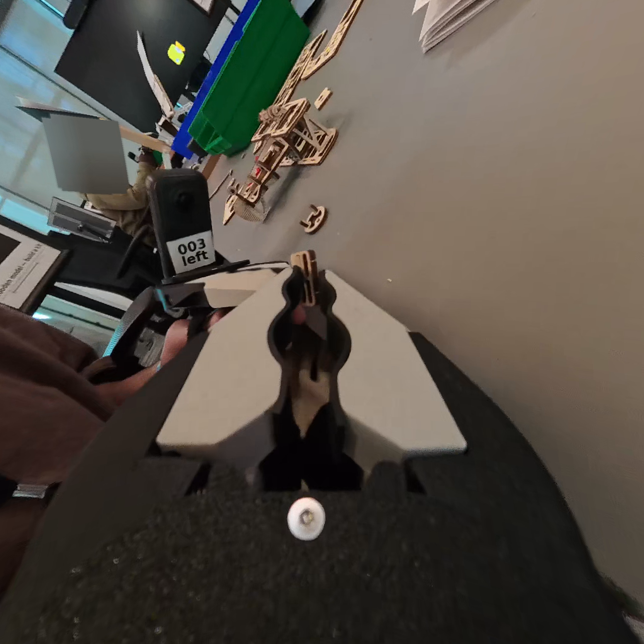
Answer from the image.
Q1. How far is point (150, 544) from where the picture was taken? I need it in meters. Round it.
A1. 0.05

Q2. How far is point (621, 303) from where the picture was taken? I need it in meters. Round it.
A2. 0.10

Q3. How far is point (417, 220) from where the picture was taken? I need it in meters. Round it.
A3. 0.17

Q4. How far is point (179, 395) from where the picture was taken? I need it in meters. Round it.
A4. 0.08

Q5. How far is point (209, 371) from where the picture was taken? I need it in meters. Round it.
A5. 0.08

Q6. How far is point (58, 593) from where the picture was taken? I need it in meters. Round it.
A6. 0.04

